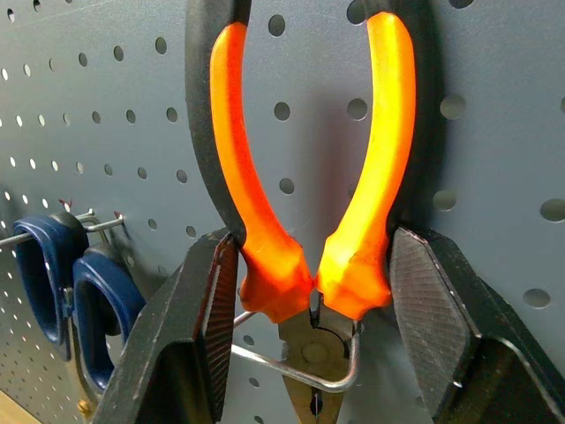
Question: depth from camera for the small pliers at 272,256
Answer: 8.7 centimeters

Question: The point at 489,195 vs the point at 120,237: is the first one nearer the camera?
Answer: Yep

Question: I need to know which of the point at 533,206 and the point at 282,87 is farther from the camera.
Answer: The point at 282,87

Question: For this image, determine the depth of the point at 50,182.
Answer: 19.0 centimeters

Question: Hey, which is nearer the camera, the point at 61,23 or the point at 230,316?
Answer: The point at 230,316

